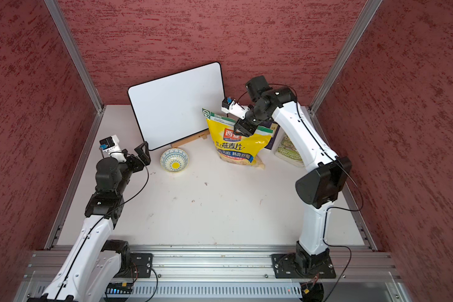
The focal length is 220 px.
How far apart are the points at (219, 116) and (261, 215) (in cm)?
42.3
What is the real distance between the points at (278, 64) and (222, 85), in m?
0.296
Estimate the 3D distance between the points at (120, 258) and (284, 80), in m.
1.034
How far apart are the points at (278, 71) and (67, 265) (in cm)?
107.4
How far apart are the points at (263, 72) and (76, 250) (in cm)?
100.6
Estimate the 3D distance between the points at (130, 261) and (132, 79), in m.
0.794
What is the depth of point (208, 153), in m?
1.065
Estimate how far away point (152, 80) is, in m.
0.891
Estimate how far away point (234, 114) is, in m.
0.767
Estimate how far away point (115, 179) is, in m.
0.604
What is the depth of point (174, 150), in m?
0.990
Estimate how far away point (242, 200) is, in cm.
90.5
